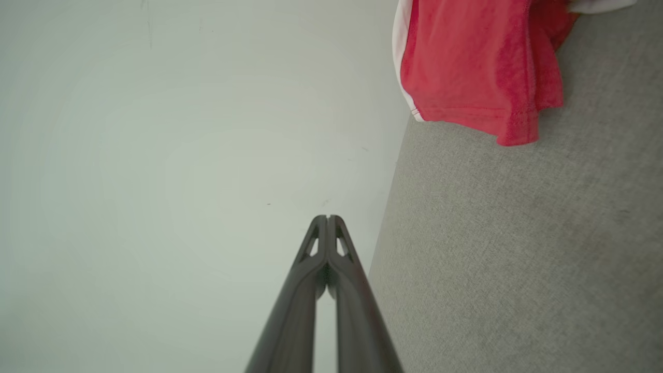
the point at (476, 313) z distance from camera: 18.3 cm
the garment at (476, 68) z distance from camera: 13.1 cm
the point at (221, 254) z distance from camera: 63.9 cm
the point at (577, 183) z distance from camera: 12.2 cm
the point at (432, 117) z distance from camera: 21.9 cm
